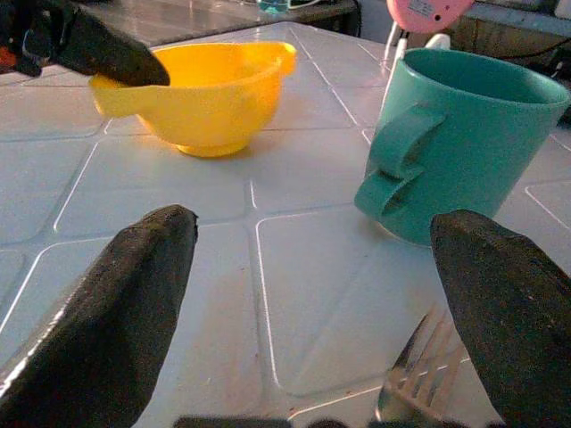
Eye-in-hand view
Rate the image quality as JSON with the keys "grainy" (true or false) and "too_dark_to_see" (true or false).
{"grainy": true, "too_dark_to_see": false}
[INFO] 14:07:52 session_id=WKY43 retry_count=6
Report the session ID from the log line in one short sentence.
The session ID is WKY43.
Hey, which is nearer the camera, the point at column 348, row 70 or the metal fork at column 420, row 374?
metal fork at column 420, row 374
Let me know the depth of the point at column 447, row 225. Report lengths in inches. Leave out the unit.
3.7
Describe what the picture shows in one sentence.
A close-up view between two dark gripper fingers shows a tiled surface with a teal mug, a yellow bowl and a metal fork on it.
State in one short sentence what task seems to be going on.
A gripper seems to be handling or about to pick up tableware on a tiled counter.
